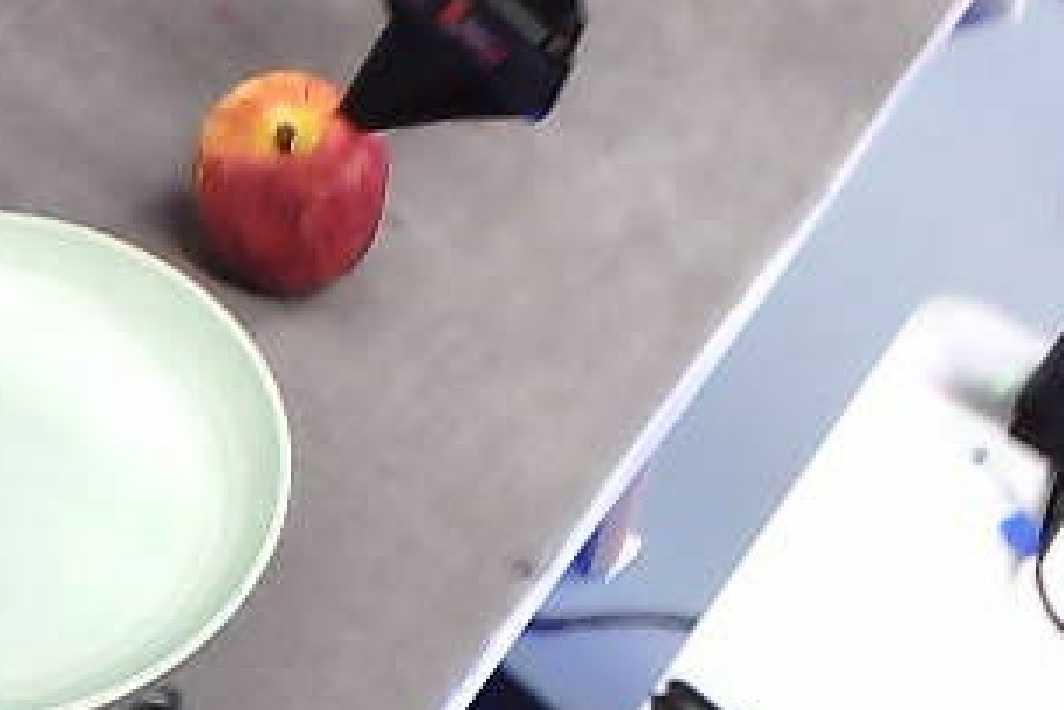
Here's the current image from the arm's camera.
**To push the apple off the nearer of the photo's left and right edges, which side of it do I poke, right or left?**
Right

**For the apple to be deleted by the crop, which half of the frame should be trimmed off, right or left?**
Left

